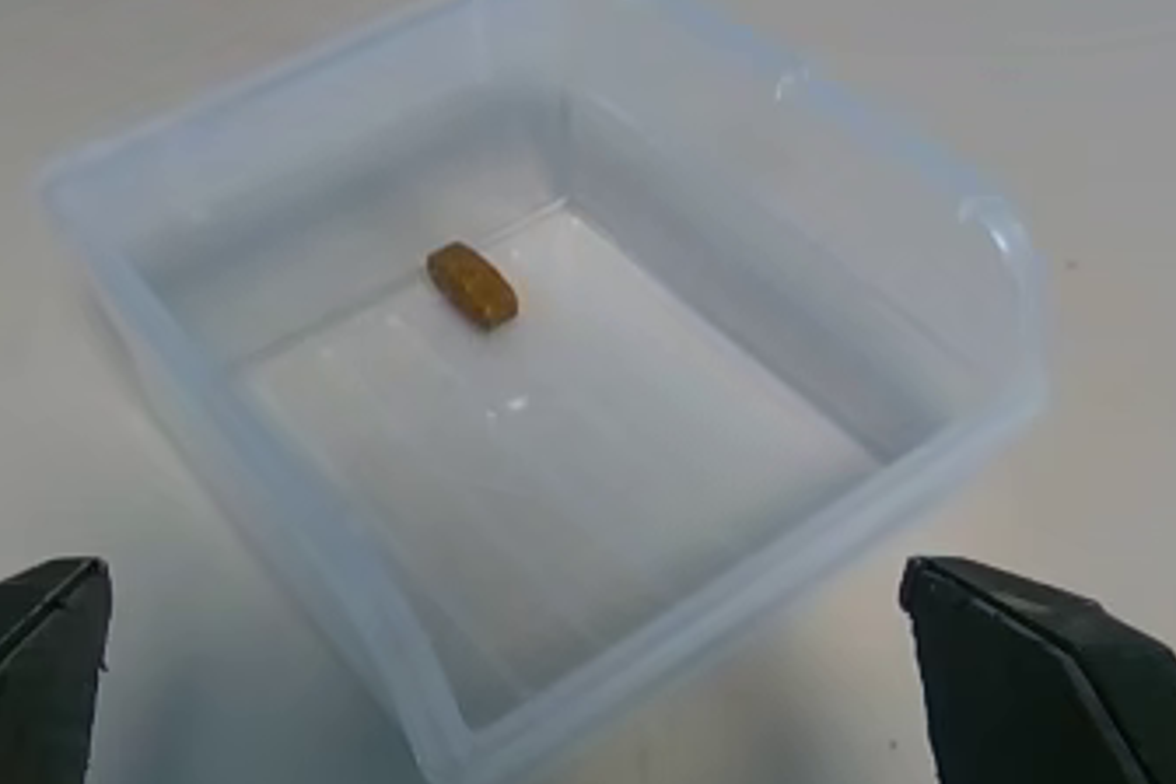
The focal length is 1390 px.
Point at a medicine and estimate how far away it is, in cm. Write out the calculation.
Position in the image: (460, 267)
Opposite edges: (439, 251), (508, 321)
Size in the image = √((508 − 439)² + (321 − 251)²) = 98 px
Actual size ≈ 1.6 cm
Depth = focal length × actual size ÷ size in the image = 1390 × 1.6 ÷ 98 = 22.7 cm
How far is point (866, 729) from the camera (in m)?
0.183
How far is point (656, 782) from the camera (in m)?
0.182
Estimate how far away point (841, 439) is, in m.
0.210
